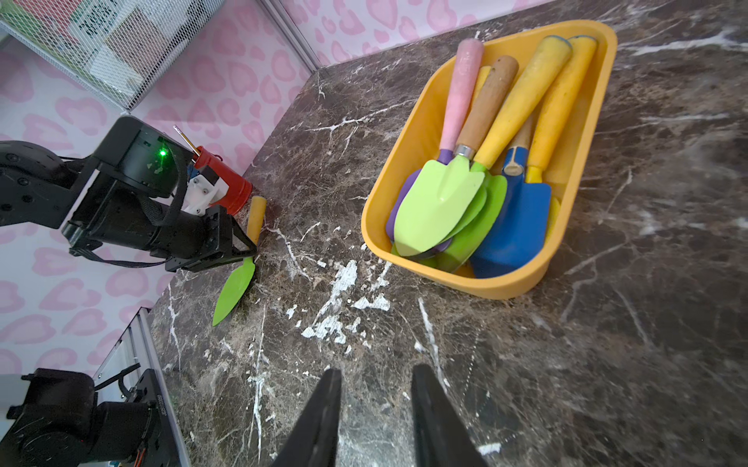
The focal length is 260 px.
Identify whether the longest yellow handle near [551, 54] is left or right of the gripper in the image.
right

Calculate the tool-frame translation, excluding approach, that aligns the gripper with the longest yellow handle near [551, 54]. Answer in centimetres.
14.0 to the right; 11.4 up

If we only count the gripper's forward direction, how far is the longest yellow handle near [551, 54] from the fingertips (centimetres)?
18.0

